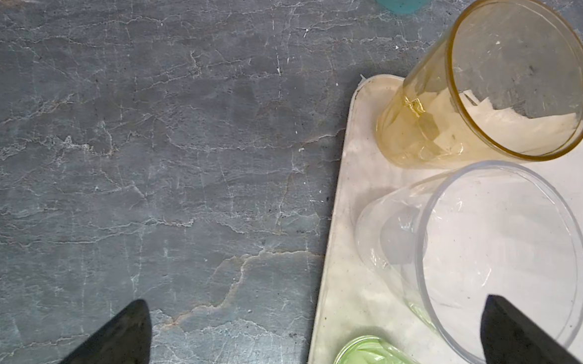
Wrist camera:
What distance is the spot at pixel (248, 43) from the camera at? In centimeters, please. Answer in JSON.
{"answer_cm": 28.7}
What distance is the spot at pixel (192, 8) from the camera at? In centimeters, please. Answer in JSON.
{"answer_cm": 28.5}
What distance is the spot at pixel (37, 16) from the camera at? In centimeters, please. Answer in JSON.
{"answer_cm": 27.4}
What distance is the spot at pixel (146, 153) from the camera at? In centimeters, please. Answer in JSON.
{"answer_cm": 27.4}
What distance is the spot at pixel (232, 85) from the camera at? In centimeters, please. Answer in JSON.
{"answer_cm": 28.3}
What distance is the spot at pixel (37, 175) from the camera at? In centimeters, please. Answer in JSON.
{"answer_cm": 26.6}
